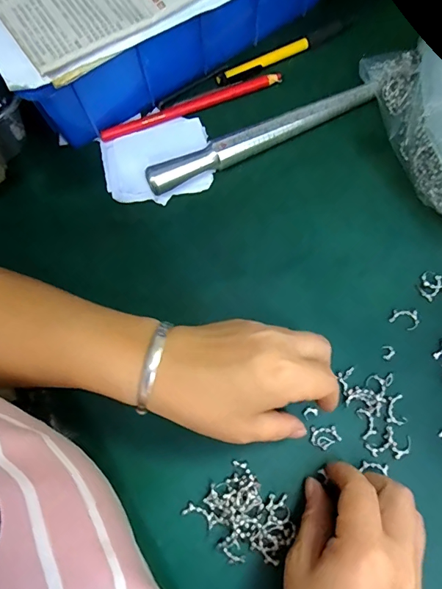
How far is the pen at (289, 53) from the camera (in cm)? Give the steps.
Edge pixels: (216, 83), (351, 22)
Actual span across the line of sight ≈ 13.3 cm
Apparent span = √((351 - 216)² + (83 - 22)²) = 148 px
Focal length ≈ 410 px
Depth = focal length × actual span / apparent span = 410 × 13.3 / 148 = 36.8 cm
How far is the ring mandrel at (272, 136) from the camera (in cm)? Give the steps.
Edge pixels: (148, 183), (376, 91)
Actual span across the line of sight ≈ 20.4 cm
Apparent span = √((376 - 148)² + (183 - 91)²) = 246 px
Depth = focal length × actual span / apparent span = 410 × 20.4 / 246 = 34.0 cm
